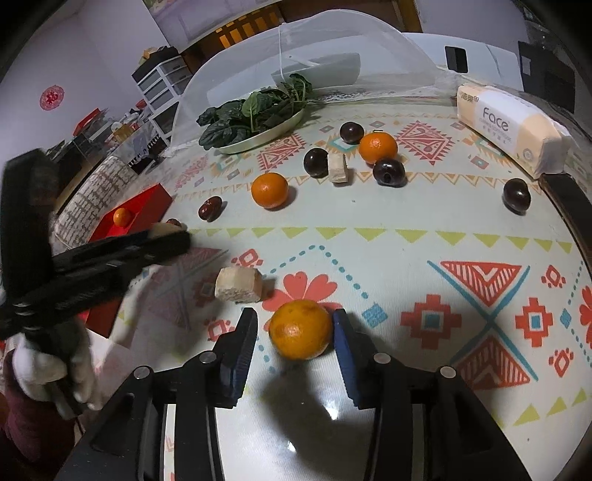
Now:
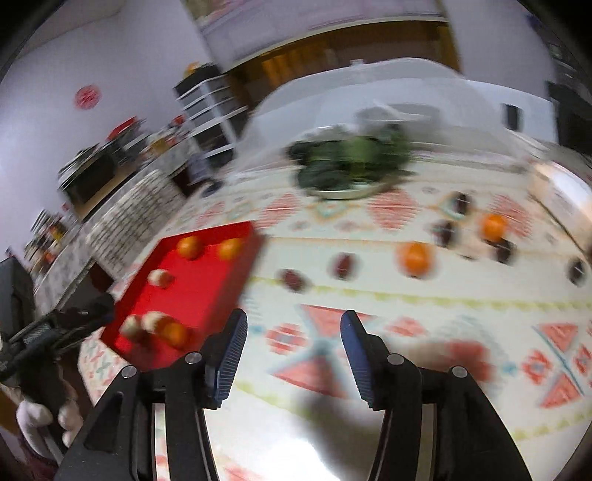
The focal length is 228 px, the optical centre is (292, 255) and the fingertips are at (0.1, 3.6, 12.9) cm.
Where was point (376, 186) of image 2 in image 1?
[270, 134]
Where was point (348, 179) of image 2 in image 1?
[245, 132]
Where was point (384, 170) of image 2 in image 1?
[278, 118]
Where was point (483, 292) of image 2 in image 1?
[346, 218]
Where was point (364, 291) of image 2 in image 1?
[221, 229]
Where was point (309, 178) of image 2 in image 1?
[204, 138]
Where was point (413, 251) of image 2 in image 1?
[263, 181]
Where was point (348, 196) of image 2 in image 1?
[244, 147]
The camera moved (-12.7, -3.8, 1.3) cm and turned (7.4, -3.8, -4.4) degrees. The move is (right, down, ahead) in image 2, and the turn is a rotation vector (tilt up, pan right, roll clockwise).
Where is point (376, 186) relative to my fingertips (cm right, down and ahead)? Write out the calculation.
Match in image 1: (270, 134)
Lens distortion: too large to triangulate
Estimated depth ~ 30.7 cm
Right of the camera ~ 12.4 cm
Down from the camera ~ -10.1 cm
From the fingertips = (right, down, depth) - fingertips = (12.4, -10.1, 30.7) - (0.1, 3.6, 12.9) = (12.3, -13.7, 17.8) cm
Is that point where the fingertips would close? no
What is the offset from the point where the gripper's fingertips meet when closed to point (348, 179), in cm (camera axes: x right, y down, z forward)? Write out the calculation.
Match in image 1: (245, 132)
Lens distortion: too large to triangulate
Estimated depth ~ 32.3 cm
Right of the camera ~ 8.5 cm
Down from the camera ~ -11.5 cm
From the fingertips = (right, down, depth) - fingertips = (8.5, -11.5, 32.3) - (0.1, 3.6, 12.9) = (8.4, -15.1, 19.4) cm
Is that point where the fingertips would close? no
